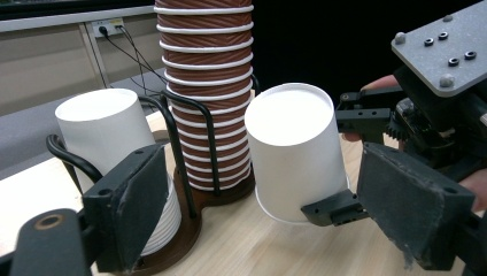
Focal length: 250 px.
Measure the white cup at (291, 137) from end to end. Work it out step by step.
Physical span: about 8.5 cm
Endpoints: (281, 84), (305, 203)
Span in pixels = sqrt((305 - 281)^2 + (203 - 84)^2) = 121 px
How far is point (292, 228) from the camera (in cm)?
25.8
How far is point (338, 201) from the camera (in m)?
0.168
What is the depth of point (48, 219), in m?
0.060
